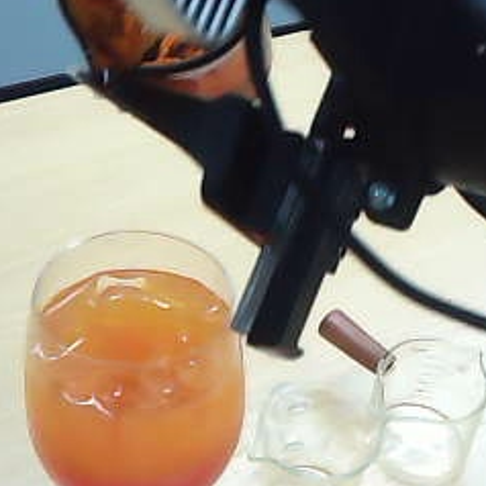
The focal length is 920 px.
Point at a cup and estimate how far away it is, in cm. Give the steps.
Pixel: (431, 382)
Edge pixels: (382, 413), (482, 413)
Span in pixels = 482 - 382 = 100 px
True span ~ 5.8 cm
Distance = focal length * true span / span in pixels = 920 * 5.8 / 100 = 53.4 cm
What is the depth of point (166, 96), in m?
0.258
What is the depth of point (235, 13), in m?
0.177
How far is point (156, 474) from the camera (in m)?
0.304
